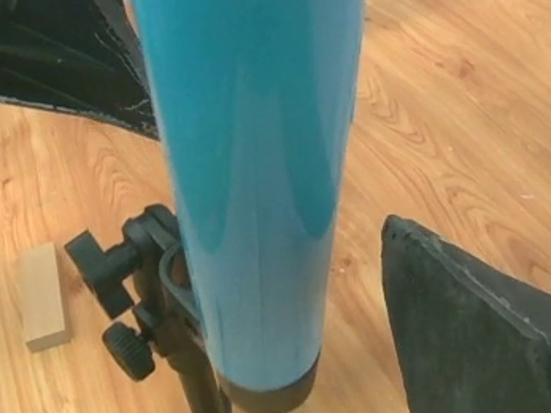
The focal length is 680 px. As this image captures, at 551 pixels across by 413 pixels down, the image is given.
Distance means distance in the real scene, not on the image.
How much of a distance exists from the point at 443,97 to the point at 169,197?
0.23 m

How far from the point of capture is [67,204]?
500 mm

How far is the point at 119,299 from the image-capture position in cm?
21.4

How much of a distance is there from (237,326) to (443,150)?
382 millimetres

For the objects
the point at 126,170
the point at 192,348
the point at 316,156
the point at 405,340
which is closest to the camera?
the point at 316,156

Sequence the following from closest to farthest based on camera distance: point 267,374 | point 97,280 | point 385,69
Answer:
point 267,374
point 97,280
point 385,69

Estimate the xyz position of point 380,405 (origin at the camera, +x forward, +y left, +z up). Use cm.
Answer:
(37.7, -5.4, -10.4)

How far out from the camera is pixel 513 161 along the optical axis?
0.49 meters

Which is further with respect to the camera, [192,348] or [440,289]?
[192,348]

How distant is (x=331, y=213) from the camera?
0.417 feet

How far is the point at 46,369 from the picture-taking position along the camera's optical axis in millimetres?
406

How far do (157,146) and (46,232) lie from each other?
11.1 centimetres

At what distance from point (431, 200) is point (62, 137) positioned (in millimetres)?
298

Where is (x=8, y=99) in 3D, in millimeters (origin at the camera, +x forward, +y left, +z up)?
(242, 99, 40)

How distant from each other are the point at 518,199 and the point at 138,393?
0.27 metres

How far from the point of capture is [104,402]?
0.39m

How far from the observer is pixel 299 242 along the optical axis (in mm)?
126

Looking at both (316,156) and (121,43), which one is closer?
(316,156)

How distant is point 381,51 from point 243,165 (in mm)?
517

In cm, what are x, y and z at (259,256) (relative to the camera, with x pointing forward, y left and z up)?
(12.7, 0.3, -0.9)

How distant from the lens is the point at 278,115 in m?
0.10

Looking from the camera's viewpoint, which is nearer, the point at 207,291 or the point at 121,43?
the point at 207,291

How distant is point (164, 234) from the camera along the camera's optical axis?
21.0 centimetres
